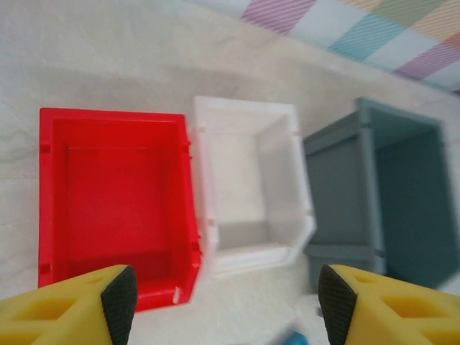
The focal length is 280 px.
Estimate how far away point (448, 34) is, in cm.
47.5
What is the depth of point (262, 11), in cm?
42.1
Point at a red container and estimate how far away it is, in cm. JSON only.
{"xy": [117, 195], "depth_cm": 29.9}
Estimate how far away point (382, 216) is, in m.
0.43
